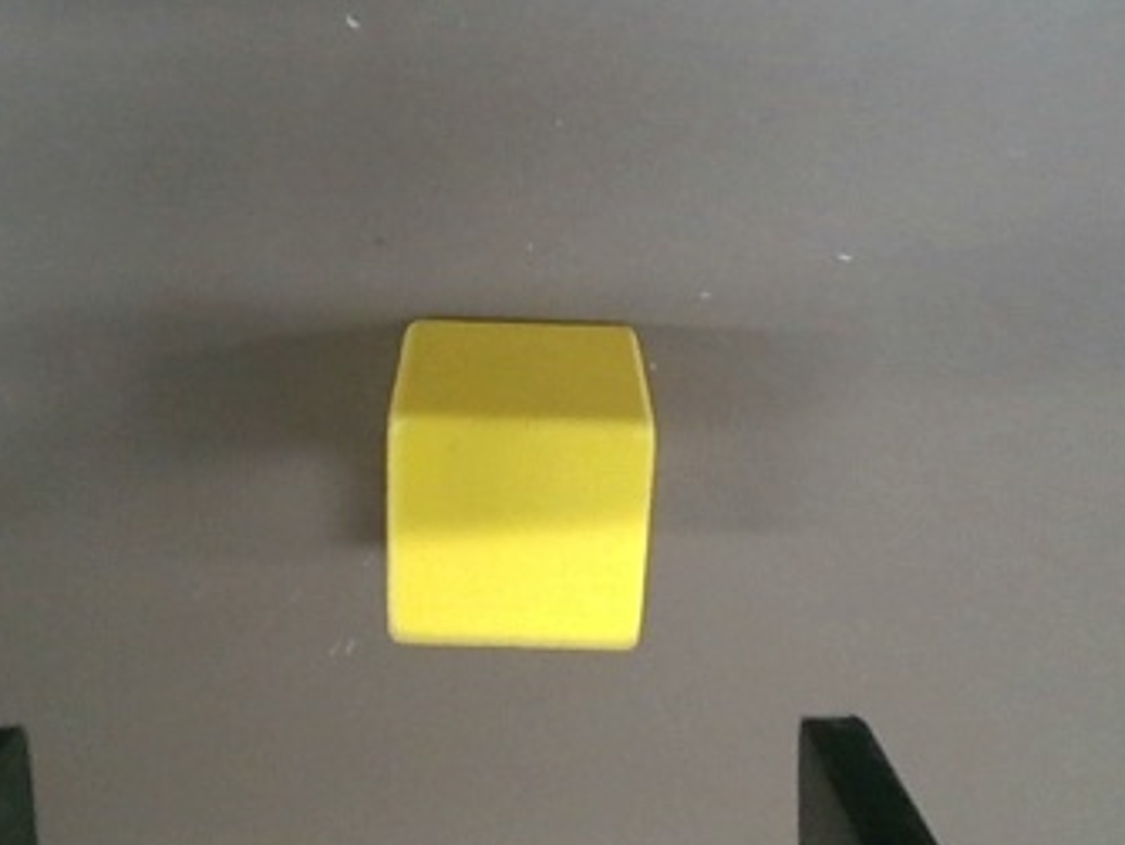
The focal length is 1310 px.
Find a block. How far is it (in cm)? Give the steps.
Location: (517, 489)
Edge pixels: (520, 321), (520, 648)
Size in the image = 648 − 321 = 327 px
Real size ≈ 6.9 cm
Distance from the camera = focal length × real size / size in the image = 1310 × 6.9 / 327 = 27.6 cm
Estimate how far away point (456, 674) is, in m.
0.33
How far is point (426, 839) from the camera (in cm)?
34.2
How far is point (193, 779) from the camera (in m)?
0.34
